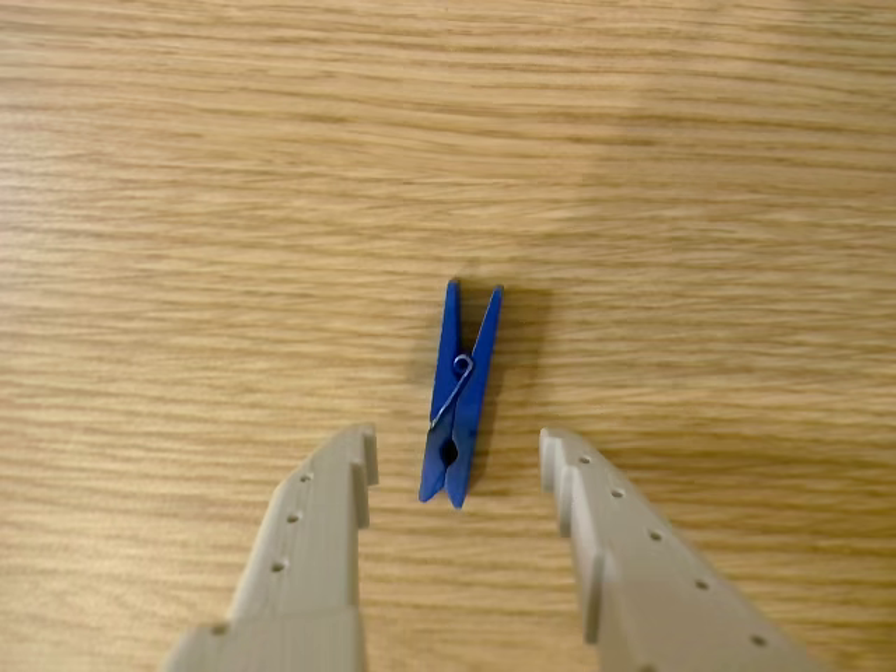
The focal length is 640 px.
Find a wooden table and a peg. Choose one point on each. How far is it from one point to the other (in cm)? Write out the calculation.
Wooden table: at (210, 210), depth ≈ 12.6 cm
Peg: at (462, 396), depth ≈ 12.5 cm
Gap in the image plane ≈ 6.5 cm
Depth gap = 12.6 − 12.5 = 0.1 cm
Total distance = √(gap in the image plane² + depth gap²) = √(6.5² + 0.1²) = 6.5 cm
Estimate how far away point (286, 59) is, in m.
0.120
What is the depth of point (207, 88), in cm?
12.2
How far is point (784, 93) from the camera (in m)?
0.111
